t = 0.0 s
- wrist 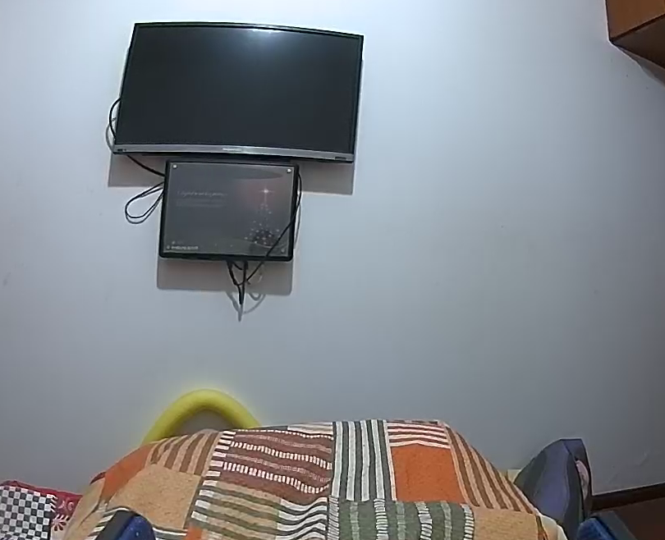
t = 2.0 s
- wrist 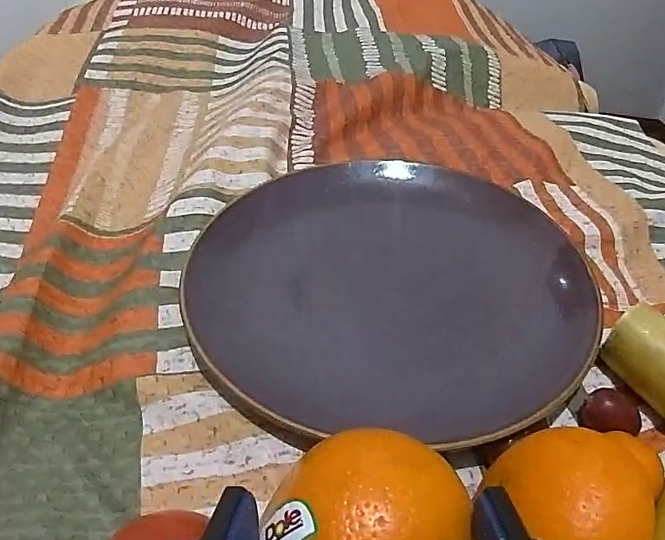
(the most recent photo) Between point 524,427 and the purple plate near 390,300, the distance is 0.09 m.
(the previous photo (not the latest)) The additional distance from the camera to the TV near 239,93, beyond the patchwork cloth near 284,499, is 0.76 m.
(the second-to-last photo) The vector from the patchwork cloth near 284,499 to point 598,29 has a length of 2.10 m.
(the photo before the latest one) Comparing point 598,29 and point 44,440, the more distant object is point 598,29.
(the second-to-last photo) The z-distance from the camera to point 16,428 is 1.37 m.
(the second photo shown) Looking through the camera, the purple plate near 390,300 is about 0.23 m away.
